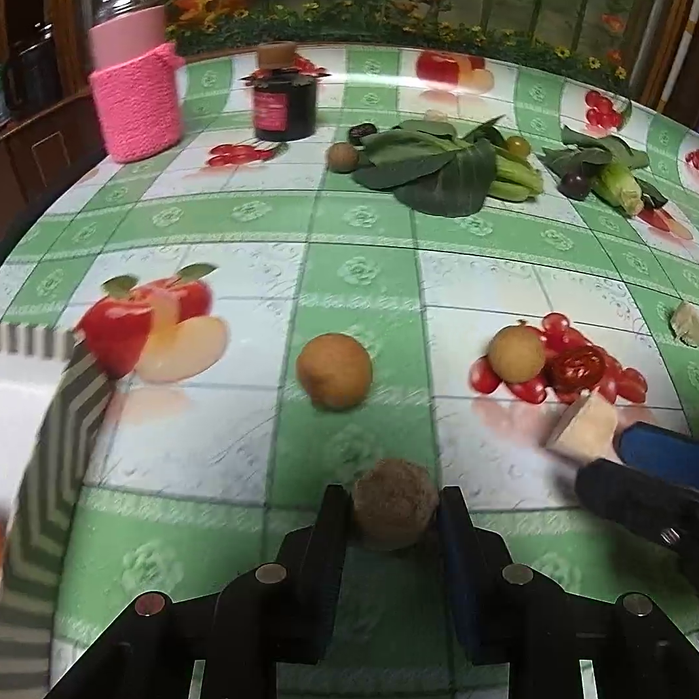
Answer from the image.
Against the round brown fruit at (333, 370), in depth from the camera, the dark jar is farther.
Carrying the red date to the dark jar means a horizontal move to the left in the frame.
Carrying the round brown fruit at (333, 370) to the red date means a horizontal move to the right in the frame.
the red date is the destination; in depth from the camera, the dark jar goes closer
